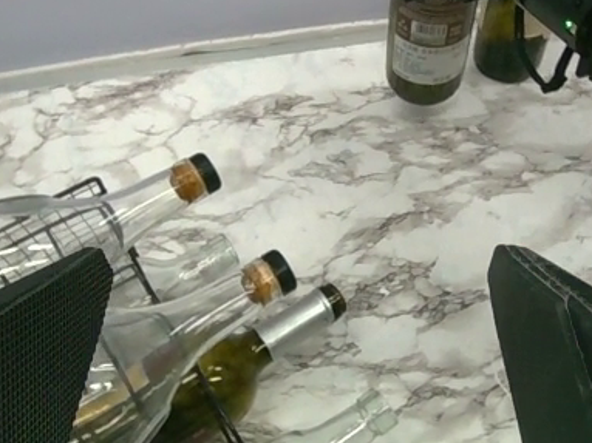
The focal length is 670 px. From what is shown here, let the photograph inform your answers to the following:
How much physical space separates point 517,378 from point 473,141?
554 millimetres

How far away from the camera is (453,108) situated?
2.239 ft

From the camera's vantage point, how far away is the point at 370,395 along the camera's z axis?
47.3 cm

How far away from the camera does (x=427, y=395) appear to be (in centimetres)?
52.5

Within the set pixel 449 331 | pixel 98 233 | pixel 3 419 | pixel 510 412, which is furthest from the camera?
pixel 449 331

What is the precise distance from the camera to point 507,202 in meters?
0.616

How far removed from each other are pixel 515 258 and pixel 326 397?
1.371ft

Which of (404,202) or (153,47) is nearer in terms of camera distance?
(404,202)

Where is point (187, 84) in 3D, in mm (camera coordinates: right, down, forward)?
(-116, -149, 721)

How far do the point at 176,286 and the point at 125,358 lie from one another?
7.57 inches

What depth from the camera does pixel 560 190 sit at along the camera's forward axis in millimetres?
619

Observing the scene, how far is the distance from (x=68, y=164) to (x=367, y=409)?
0.384m

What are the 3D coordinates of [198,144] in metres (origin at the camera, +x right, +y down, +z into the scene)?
(-0.097, -0.078, 0.675)

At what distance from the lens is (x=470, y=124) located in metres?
0.669

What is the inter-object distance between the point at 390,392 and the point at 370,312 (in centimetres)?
6.9

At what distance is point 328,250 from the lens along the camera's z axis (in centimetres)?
60.0

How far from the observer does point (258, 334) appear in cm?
49.3

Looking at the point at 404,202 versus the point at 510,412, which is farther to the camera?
the point at 404,202

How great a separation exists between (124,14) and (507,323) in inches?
26.42

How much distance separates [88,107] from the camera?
70.9 cm

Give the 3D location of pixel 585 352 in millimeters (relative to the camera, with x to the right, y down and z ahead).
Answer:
(43, 19, 98)

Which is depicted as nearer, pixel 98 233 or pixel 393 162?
pixel 98 233

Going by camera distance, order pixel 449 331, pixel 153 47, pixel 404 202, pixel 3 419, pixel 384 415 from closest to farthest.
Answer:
pixel 3 419 < pixel 384 415 < pixel 449 331 < pixel 404 202 < pixel 153 47
